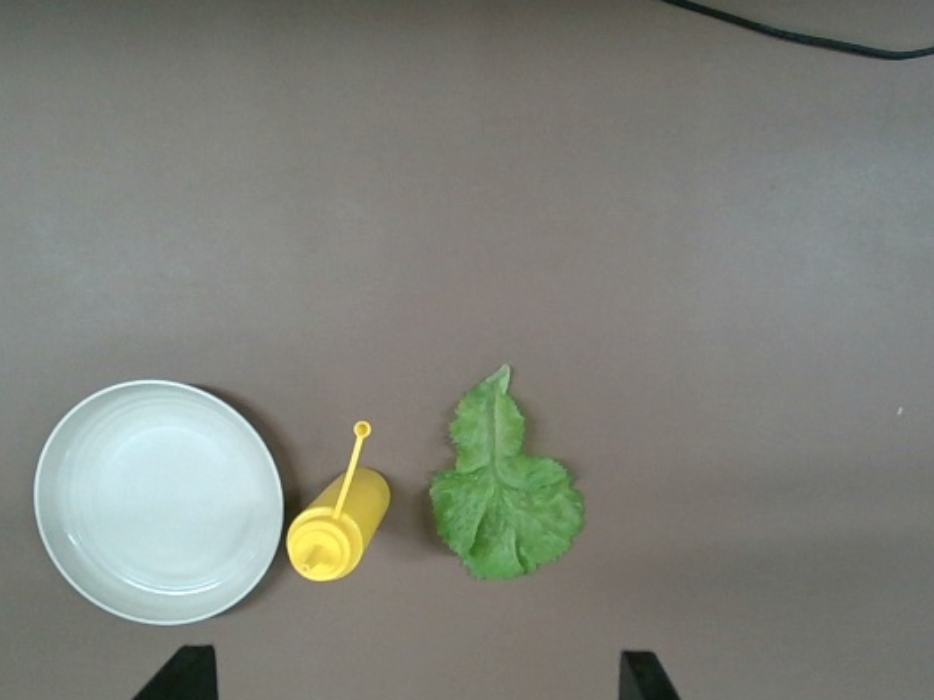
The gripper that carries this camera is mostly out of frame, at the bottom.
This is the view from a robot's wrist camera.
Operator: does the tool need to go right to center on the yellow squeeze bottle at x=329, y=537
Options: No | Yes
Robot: No
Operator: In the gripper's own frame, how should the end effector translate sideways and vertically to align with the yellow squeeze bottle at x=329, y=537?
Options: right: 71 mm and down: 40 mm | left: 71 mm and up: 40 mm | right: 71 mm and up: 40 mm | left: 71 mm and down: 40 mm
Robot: left: 71 mm and down: 40 mm
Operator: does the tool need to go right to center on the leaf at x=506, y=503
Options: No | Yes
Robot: Yes
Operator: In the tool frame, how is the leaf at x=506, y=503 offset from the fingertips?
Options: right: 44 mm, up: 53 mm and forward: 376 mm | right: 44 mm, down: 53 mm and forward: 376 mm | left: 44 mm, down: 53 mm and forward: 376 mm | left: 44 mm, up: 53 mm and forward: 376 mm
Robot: right: 44 mm, down: 53 mm and forward: 376 mm
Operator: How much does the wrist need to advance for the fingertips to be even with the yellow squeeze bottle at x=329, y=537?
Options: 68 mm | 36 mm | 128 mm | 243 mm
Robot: 243 mm
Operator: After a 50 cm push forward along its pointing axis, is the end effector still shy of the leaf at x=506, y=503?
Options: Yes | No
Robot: No
